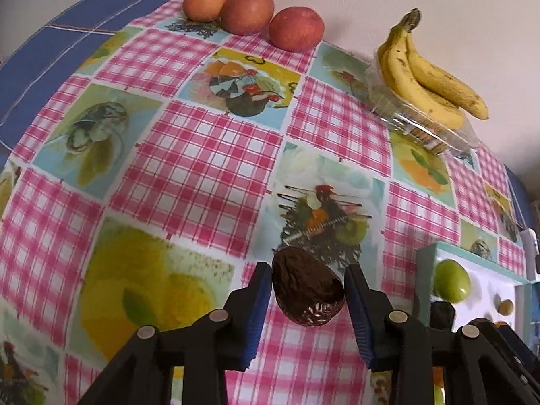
Operator: I'm trying to tell which is farther from the camera, the checked tablecloth at pixel (204,178) or the small brown avocado at pixel (306,293).
Robot: the checked tablecloth
Operator: Find the real distance, not the image one, between the small brown avocado at pixel (306,293) and the checked tablecloth at pixel (204,178).
Robot: about 0.132 m
Operator: Camera-to-bananas at pixel (426,73) range?
Robot: about 0.269 m
